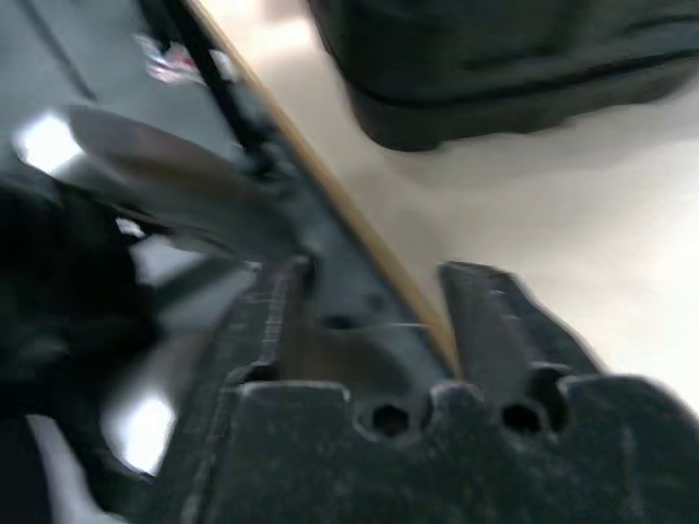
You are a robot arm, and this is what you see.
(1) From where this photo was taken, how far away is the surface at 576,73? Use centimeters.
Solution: Around 13.2 cm.
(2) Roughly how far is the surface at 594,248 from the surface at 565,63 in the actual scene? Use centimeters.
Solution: Around 5.6 cm.
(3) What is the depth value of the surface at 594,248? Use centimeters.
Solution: Around 12.9 cm.
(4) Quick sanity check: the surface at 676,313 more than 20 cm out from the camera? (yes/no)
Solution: No.
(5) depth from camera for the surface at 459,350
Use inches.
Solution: Around 3.7 in.
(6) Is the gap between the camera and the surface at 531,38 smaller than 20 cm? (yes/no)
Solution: Yes.
